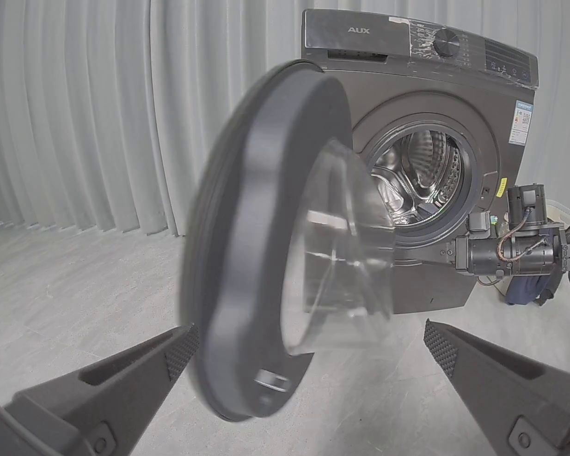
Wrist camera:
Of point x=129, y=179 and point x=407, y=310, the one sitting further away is point x=129, y=179.
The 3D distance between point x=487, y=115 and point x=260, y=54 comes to 848 millimeters.
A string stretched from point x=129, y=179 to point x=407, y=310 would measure 1392 millimeters.
